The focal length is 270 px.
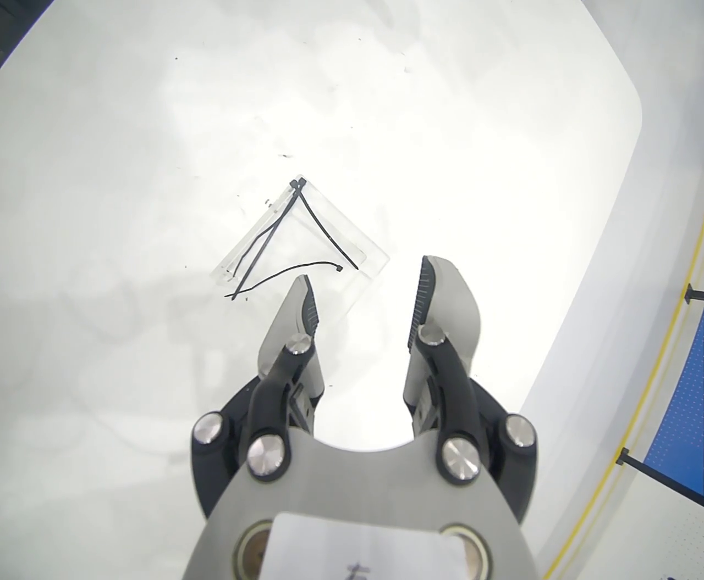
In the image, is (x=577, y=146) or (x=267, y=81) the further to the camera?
(x=577, y=146)

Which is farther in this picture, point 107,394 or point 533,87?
point 533,87

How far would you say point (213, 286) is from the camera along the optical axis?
20.8cm

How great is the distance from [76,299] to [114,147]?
0.117m

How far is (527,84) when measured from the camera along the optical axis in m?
0.291

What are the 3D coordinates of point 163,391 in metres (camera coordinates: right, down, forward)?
(-0.160, 0.099, 0.203)

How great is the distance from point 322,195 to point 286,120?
67mm

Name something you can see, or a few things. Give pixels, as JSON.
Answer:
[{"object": "small clear plastic sheet", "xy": [352, 299]}]

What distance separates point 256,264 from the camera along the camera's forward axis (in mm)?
217

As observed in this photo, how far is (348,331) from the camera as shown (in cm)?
24.9

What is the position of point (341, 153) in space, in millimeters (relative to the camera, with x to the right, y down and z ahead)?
(-12, -106, 230)

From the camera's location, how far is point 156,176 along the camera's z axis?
0.610 feet

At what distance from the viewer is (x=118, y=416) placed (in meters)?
0.193

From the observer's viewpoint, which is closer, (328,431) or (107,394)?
(107,394)

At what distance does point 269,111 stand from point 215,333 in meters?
0.188

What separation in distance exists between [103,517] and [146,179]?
0.300 m

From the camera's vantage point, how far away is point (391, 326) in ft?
0.865

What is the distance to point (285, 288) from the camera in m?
0.227
